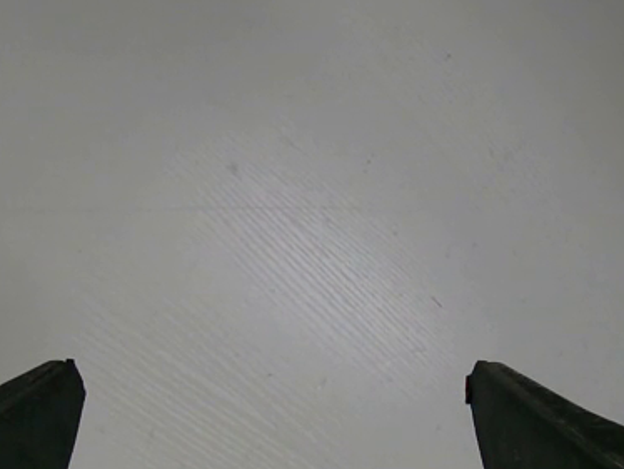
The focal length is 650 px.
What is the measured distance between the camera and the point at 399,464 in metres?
0.399

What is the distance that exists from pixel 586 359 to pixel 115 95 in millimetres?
351

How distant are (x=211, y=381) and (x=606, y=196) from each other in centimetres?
29.6

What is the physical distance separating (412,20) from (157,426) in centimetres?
27.1

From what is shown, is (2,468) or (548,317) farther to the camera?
(548,317)

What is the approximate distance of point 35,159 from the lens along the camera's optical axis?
31.7 centimetres

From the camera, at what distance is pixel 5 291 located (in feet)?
1.023

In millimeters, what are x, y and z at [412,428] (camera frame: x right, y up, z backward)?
(63, -122, -401)

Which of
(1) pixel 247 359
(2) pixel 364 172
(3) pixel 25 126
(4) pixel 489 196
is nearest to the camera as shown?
(3) pixel 25 126

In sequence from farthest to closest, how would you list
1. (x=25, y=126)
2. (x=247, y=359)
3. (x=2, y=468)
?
(x=247, y=359) → (x=25, y=126) → (x=2, y=468)

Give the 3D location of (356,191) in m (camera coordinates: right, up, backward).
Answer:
(0.025, 0.024, -0.382)

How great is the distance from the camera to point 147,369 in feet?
1.110

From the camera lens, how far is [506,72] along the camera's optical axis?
41.8 centimetres

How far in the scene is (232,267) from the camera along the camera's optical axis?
355mm

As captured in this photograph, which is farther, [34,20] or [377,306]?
[377,306]

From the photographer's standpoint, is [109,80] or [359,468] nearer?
[109,80]

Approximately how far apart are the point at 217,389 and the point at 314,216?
0.364ft

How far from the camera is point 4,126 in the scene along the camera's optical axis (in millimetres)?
311

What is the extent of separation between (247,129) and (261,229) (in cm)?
5.4

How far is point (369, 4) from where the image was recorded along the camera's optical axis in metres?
0.382

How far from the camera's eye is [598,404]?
458 millimetres

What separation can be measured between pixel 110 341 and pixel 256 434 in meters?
0.098

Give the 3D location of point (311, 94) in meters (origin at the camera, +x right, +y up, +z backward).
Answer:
(-0.001, 0.076, -0.370)
